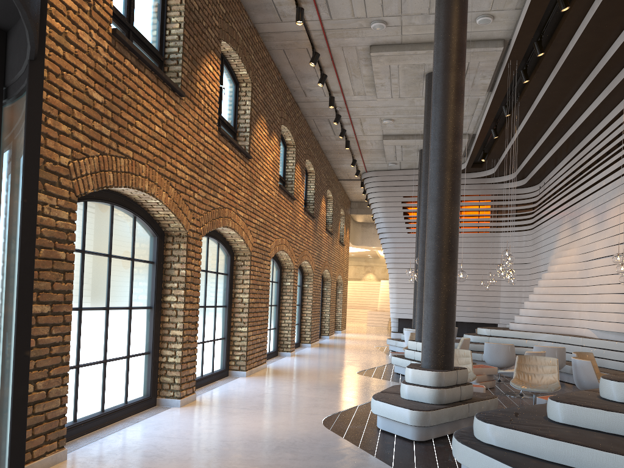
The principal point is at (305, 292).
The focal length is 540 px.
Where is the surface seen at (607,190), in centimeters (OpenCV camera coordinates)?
(589, -199, 1050)

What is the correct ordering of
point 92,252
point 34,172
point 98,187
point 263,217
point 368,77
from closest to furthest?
point 34,172 → point 98,187 → point 92,252 → point 263,217 → point 368,77

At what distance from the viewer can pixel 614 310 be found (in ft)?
33.0

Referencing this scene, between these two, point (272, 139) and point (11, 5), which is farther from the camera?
point (272, 139)

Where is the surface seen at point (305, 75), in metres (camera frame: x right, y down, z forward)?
(0.00, -4.55, 11.31)

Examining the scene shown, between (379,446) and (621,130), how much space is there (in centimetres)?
838

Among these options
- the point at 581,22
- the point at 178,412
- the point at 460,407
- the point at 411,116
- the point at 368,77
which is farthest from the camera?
the point at 411,116

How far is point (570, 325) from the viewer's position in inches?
469

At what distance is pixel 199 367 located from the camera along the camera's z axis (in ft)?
27.7

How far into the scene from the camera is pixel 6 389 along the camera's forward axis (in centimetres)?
262

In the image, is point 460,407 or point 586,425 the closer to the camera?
point 586,425

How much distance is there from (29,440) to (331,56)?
28.8 ft

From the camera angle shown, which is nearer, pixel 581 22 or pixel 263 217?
pixel 581 22

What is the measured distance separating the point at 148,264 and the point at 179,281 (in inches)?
17.6

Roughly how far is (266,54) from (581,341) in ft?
27.7

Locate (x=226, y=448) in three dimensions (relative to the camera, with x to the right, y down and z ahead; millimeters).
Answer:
(-753, 1481, 5099)

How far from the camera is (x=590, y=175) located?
1154 centimetres

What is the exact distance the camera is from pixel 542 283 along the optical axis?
13.1 metres

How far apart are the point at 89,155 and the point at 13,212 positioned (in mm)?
2265

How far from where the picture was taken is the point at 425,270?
247 inches

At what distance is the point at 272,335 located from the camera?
13.0 m

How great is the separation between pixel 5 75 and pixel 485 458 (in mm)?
3843

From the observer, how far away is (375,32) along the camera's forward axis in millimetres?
9370
